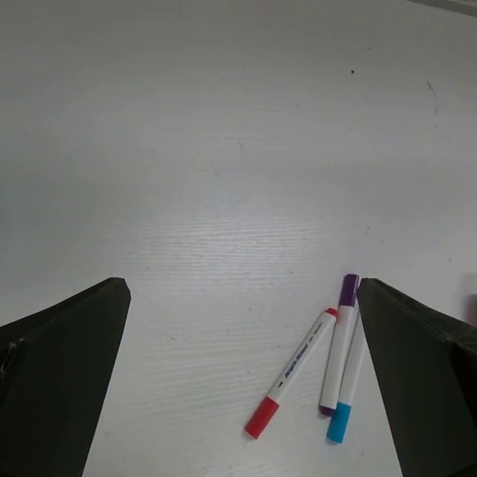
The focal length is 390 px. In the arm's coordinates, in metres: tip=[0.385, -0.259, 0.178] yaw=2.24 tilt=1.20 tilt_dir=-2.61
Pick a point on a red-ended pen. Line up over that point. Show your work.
Red-ended pen: at (291, 373)
Spot straight below the gripper: (179, 322)
Gap right in the image ~ 0.092 m
Gap up in the image ~ -0.038 m
Image right, in the arm's axes = (cos(yaw), sin(yaw)) = (cos(2.24), sin(2.24)) = (-0.620, 0.784)
Image up, in the arm's axes = (-sin(yaw), cos(yaw)) = (-0.784, -0.620)
Move = gap right * image right + gap up * image up = 0.092 * (-0.620, 0.784) + (-0.038) * (-0.784, -0.620) = (-0.027, 0.096) m
Goal = tip + move = (0.385, -0.259) + (-0.027, 0.096) = (0.358, -0.163) m
Distance to move = sqrt((-0.027)**2 + 0.096**2) = 0.100 m
Lined up to begin with (within 0.02 m)? 0.100 >= 0.02, so no
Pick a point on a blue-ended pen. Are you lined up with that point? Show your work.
Blue-ended pen: at (346, 397)
Spot straight below the gripper: (179, 322)
Gap right in the image ~ 0.143 m
Gap up in the image ~ -0.059 m
Image right, in the arm's axes = (cos(yaw), sin(yaw)) = (cos(2.24), sin(2.24)) = (-0.620, 0.784)
Image up, in the arm's axes = (-sin(yaw), cos(yaw)) = (-0.784, -0.620)
Move = gap right * image right + gap up * image up = 0.143 * (-0.620, 0.784) + (-0.059) * (-0.784, -0.620) = (-0.042, 0.149) m
Goal = tip + move = (0.385, -0.259) + (-0.042, 0.149) = (0.343, -0.110) m
Distance to move = sqrt((-0.042)**2 + 0.149**2) = 0.155 m
Lined up (within 0.02 m)? 0.155 >= 0.02, so no
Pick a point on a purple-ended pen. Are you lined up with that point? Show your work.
Purple-ended pen: at (339, 343)
Spot straight below the gripper: (179, 322)
Gap right in the image ~ 0.139 m
Gap up in the image ~ -0.014 m
Image right, in the arm's axes = (cos(yaw), sin(yaw)) = (cos(2.24), sin(2.24)) = (-0.620, 0.784)
Image up, in the arm's axes = (-sin(yaw), cos(yaw)) = (-0.784, -0.620)
Move = gap right * image right + gap up * image up = 0.139 * (-0.620, 0.784) + (-0.014) * (-0.784, -0.620) = (-0.075, 0.118) m
Goal = tip + move = (0.385, -0.259) + (-0.075, 0.118) = (0.310, -0.141) m
Distance to move = sqrt((-0.075)**2 + 0.118**2) = 0.140 m
Lined up (within 0.02 m)? 0.140 >= 0.02, so no
